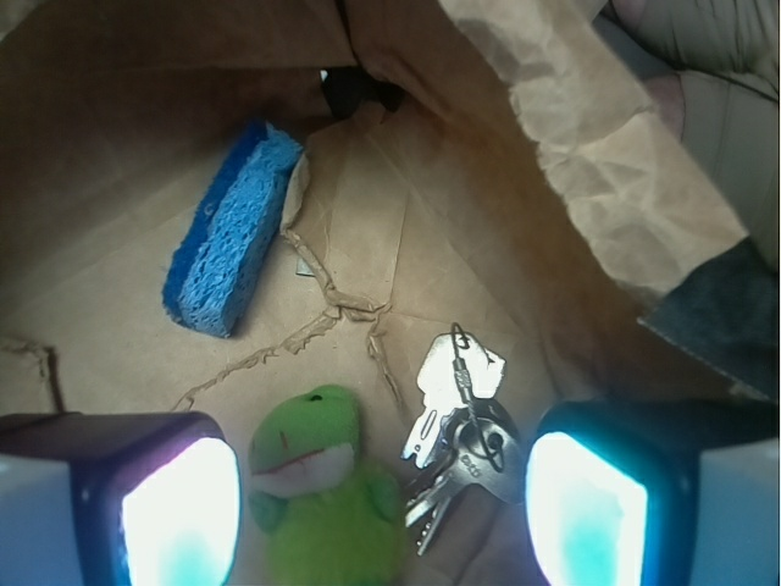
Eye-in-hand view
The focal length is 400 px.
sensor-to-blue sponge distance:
12.7 centimetres.
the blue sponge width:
2.9 centimetres.
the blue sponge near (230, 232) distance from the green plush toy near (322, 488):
8.3 centimetres.
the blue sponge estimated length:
7.3 centimetres.
